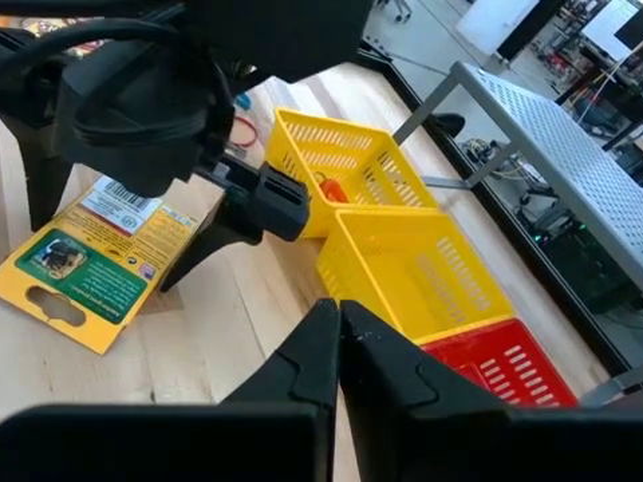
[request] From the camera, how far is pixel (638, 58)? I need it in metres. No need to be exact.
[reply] 3.09
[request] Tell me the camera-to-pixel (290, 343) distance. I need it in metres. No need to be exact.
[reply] 0.08
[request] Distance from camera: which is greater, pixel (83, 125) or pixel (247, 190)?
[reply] pixel (247, 190)
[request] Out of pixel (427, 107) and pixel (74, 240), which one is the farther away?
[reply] pixel (427, 107)
